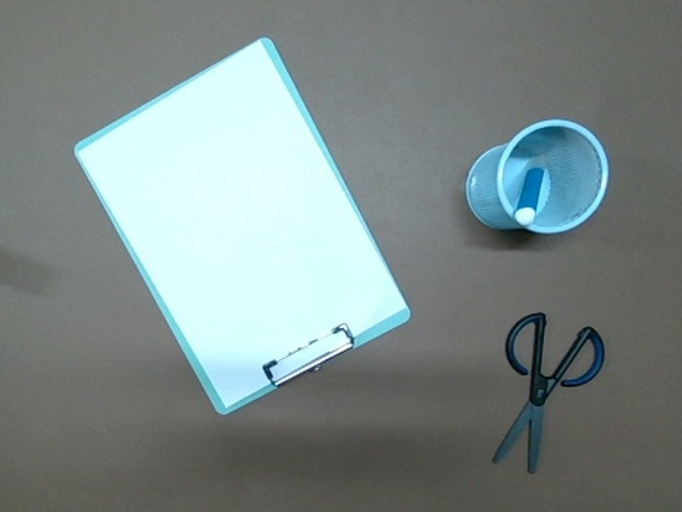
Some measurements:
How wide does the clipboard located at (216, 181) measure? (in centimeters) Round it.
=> 22 cm
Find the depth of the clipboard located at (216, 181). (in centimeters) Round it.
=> 56 cm
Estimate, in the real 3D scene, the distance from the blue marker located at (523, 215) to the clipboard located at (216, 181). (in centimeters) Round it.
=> 29 cm
